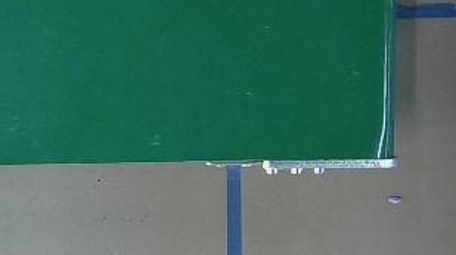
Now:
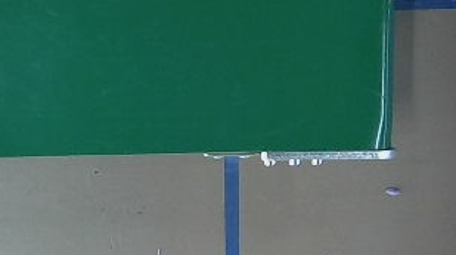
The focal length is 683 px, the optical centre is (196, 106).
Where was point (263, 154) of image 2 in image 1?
[265, 162]
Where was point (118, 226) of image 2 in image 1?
[121, 234]
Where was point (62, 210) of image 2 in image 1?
[65, 218]
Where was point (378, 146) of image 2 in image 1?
[380, 155]
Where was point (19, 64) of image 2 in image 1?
[22, 72]
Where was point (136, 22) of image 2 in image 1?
[139, 31]
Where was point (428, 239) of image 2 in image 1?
[430, 247]
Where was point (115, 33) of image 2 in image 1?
[118, 42]
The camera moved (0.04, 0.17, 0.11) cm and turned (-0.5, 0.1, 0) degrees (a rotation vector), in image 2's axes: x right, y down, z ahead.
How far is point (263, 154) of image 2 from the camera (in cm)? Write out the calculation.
Same point in image 1: (265, 162)
Lens distortion: small
With the camera's turn undone = (265, 162) rotated by (0.5, -0.1, 0) degrees = (264, 156)
Disparity in y = 156 - 154 = 2 px, too small to triangulate
Depth ≈ 40.1 cm
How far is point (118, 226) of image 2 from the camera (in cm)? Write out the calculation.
Same point in image 1: (121, 234)
Lens distortion: small
With the camera's turn undone = (121, 234) rotated by (0.5, -0.1, 0) degrees = (120, 228)
Disparity in x = 120 - 118 = 2 px, too small to triangulate
Depth ≈ 47.2 cm
